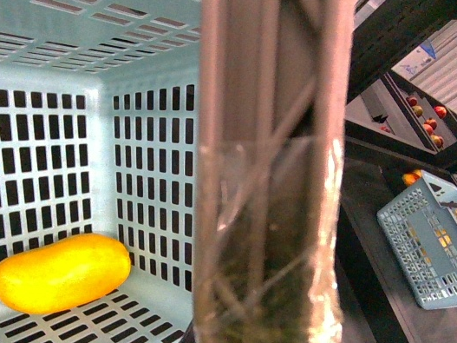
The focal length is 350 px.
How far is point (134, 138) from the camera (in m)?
0.309
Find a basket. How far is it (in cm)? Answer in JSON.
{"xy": [67, 99], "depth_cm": 30.5}
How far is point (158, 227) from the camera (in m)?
0.310
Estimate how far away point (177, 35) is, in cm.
20.0
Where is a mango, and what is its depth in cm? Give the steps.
Location: (61, 275)
Opposite edges: (52, 244), (72, 307)
Span in pixels = √((72 - 52)² + (307 - 244)²) = 66 px
Physical span ≈ 5.6 cm
Distance = focal length · physical span / span in pixels = 350 · 5.6 / 66 = 29.7 cm
